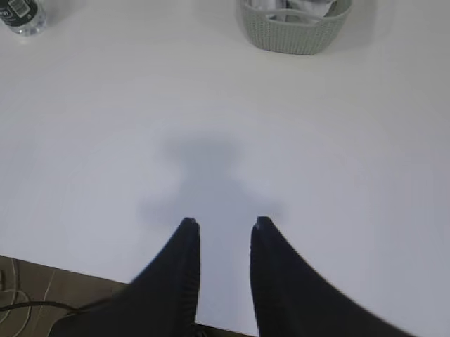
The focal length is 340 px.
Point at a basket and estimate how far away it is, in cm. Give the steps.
Pixel: (286, 34)
Opposite edges: (245, 27), (341, 27)
Apparent span = 341 - 245 = 96 px
Physical span ≈ 13.2 cm
Depth = focal length * physical span / apparent span = 340 * 13.2 / 96 = 46.8 cm
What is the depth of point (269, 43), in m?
0.50
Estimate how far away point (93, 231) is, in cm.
45.0
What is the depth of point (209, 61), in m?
0.53
